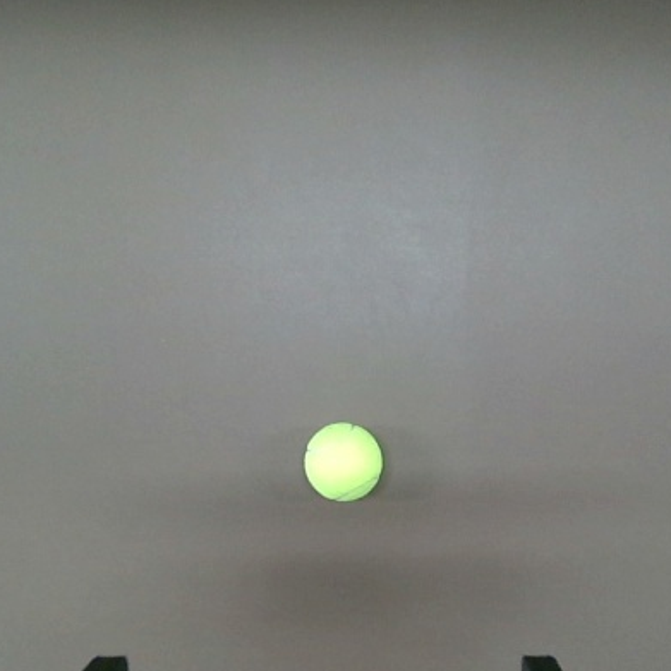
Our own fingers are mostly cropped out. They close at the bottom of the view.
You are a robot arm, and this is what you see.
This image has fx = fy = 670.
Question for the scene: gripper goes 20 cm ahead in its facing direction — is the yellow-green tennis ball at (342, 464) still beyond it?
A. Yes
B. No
A.
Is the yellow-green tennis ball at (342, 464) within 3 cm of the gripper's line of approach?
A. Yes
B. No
A.
